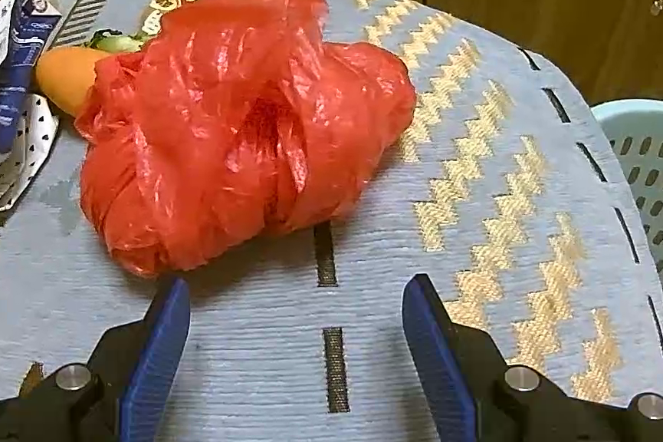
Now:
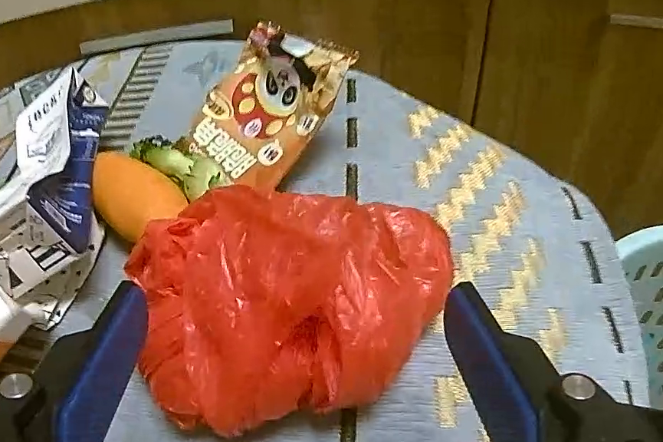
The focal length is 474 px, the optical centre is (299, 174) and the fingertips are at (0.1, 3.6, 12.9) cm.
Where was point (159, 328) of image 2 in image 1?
[108, 161]
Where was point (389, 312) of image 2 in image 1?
[351, 97]
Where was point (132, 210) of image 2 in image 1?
[84, 87]
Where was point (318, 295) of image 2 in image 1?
[273, 67]
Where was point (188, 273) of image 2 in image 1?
[138, 91]
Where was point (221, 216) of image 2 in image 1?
[169, 32]
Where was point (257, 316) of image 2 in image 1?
[211, 103]
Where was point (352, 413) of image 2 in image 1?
[327, 239]
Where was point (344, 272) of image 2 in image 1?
[298, 48]
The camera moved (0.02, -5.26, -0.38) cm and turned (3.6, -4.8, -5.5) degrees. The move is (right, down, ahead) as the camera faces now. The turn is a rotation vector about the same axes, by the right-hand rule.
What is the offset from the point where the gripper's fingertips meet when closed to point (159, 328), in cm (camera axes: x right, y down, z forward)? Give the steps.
Match in image 1: (108, 161)
Lens distortion: too large to triangulate
Estimated depth: about 15.1 cm
Right of the camera: about -4.8 cm
Down from the camera: about 5.3 cm
Offset = (right, down, depth) - fingertips = (-4.8, 5.3, 15.1) - (0.1, 3.6, 12.9) = (-4.9, 1.7, 2.2) cm
Between the fingers? no
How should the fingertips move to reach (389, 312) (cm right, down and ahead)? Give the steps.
Match in image 1: (351, 97)
Lens distortion: small
Corrected for the turn = (351, 97) rotated by (-3.6, 4.8, 5.5) degrees = (397, 134)
Disparity in y = 134 - 312 = -178 px
Pixels from centre = 134 - 174 = -40 px
Depth = (focal length * move down - pixels from centre * move ahead) / disparity = (474 * (-5.26) - (-40) * (-0.38)) / (-178) = (-2493.24 - 15.2) / (-178) = -2508.44 / (-178) = 14.1 cm
Right of the camera: about 2.8 cm
Down from the camera: about 4.3 cm
Offset = (right, down, depth) - fingertips = (2.8, 4.3, 14.1) - (0.1, 3.6, 12.9) = (2.7, 0.7, 1.2) cm
Between the fingers? maybe
